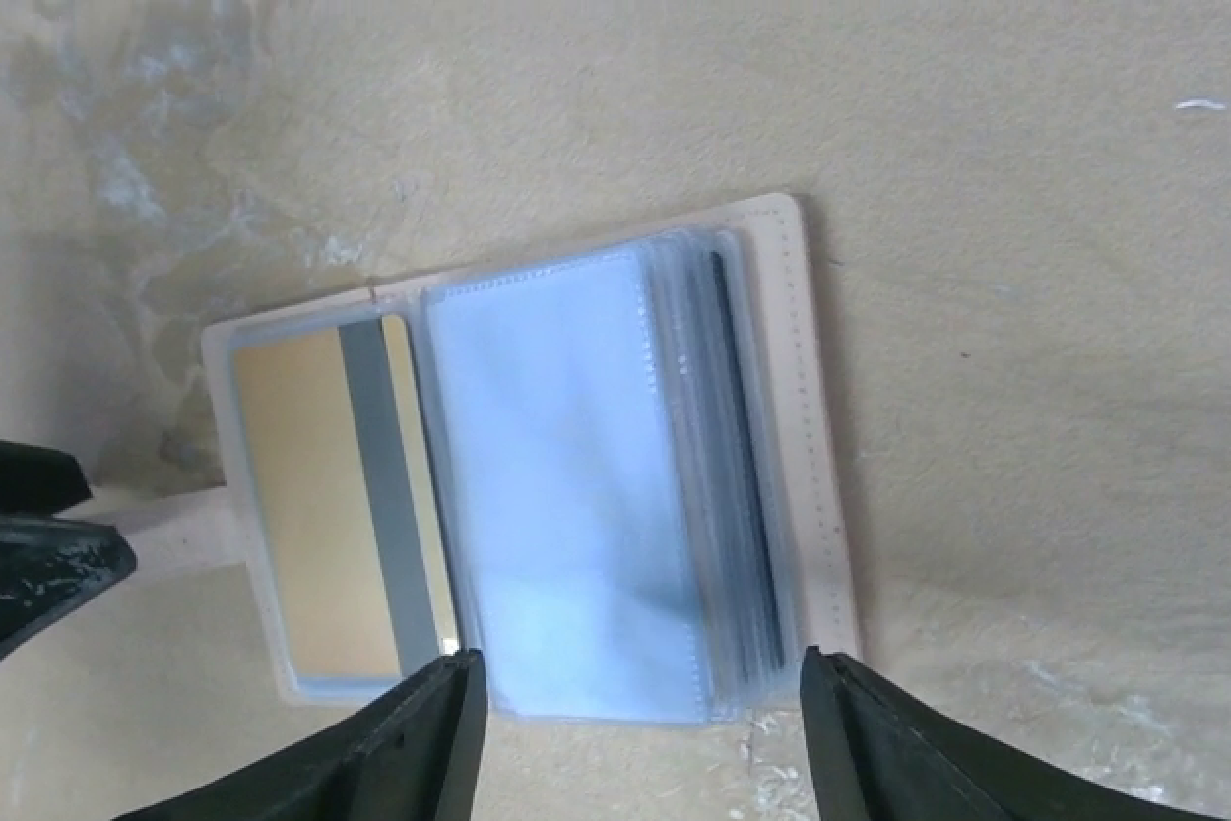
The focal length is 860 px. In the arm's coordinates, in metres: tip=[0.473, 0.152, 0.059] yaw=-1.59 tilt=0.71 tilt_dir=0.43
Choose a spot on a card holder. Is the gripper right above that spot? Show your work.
Card holder: pixel (520, 493)
Where the gripper would land: (684, 599)
Offset right in the image: about -0.036 m
Offset up in the image: about 0.018 m
Image right, in the arm's axes = (cos(yaw), sin(yaw)) = (cos(-1.59), sin(-1.59)) = (-0.019, -1.000)
Image up, in the arm's axes = (-sin(yaw), cos(yaw)) = (1.000, -0.019)
Move = offset right * image right + offset up * image up = -0.036 * (-0.019, -1.000) + 0.018 * (1.000, -0.019) = (0.019, 0.036) m
New position = tip + move = (0.473, 0.152) + (0.019, 0.036) = (0.492, 0.188) m
Distance to move = sqrt(0.019^2 + 0.036^2) = 0.041 m
Lined up (within 0.02 m)? 0.041 >= 0.02, so no
